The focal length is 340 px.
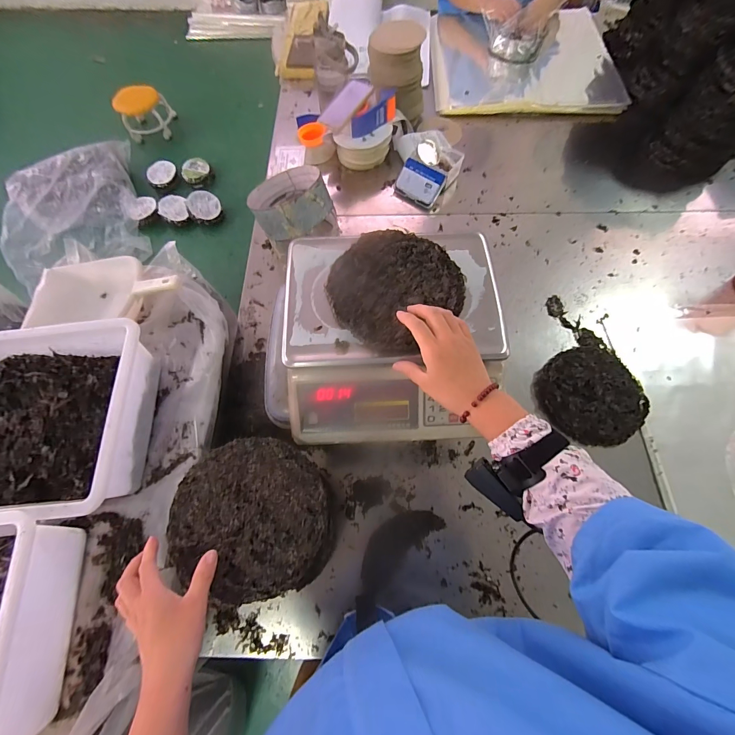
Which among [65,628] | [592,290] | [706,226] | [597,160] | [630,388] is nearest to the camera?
[65,628]

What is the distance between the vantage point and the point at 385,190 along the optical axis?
104.0 cm

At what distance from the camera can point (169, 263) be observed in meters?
0.71

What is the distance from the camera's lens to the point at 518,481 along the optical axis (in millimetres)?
342

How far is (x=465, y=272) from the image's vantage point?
539mm

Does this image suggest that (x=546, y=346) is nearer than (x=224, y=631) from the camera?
No

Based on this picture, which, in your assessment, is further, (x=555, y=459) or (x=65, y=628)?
(x=65, y=628)

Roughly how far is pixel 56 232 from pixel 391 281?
1986 mm

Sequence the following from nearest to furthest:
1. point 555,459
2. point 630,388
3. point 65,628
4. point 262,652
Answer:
point 555,459 < point 65,628 < point 262,652 < point 630,388

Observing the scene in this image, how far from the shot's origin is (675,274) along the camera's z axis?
89.7 centimetres

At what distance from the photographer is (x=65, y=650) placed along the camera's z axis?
1.483 feet

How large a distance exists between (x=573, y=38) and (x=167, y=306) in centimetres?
188.4

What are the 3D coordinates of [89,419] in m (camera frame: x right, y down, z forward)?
(-0.443, 0.084, 0.550)

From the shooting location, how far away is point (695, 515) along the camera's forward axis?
0.72 m

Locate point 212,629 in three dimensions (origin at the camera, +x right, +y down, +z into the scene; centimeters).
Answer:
(-27.8, 47.1, 61.8)

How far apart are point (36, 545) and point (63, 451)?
0.533ft

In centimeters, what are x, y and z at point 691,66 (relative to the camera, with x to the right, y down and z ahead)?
(99.9, -92.6, 106.1)

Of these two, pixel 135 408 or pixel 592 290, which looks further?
pixel 592 290

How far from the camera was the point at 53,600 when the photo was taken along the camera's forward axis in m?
0.44

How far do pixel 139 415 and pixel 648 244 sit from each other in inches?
49.95

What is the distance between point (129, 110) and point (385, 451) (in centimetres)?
260.6

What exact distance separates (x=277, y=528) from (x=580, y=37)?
2040mm

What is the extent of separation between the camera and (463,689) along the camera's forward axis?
0.22m
